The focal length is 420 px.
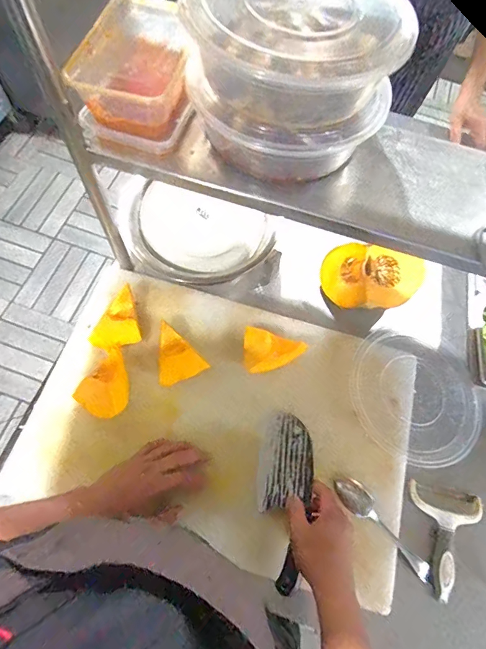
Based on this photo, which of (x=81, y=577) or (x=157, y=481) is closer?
(x=81, y=577)

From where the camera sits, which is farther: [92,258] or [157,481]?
[92,258]

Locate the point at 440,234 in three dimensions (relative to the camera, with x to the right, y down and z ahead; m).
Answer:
(0.240, -0.109, 0.491)

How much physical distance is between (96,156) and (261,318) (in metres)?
0.384

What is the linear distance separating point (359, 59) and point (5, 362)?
1.557m

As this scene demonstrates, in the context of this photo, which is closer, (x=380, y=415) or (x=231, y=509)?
(x=231, y=509)

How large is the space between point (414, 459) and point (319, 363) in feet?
0.706

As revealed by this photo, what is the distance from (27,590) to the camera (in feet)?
0.820

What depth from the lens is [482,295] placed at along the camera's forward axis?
76.0 centimetres

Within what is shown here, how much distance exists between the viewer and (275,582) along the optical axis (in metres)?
0.592

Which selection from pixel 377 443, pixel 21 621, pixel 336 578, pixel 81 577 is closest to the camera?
pixel 21 621

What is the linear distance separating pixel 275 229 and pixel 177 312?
0.230 m

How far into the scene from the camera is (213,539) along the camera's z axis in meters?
0.613

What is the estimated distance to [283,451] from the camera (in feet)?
2.166

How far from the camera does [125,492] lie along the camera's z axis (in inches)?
23.61

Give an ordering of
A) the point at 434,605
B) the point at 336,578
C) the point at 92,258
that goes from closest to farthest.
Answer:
the point at 336,578, the point at 434,605, the point at 92,258

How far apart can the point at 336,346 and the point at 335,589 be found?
0.356 metres

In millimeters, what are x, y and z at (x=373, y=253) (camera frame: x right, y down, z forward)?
(229, -124, 713)

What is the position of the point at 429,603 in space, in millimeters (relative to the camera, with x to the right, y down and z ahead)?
(532, 794, 1219)

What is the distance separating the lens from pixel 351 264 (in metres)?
0.738

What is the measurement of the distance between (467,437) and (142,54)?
29.52 inches

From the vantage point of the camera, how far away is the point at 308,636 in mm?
547

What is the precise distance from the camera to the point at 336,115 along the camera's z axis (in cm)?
43.1
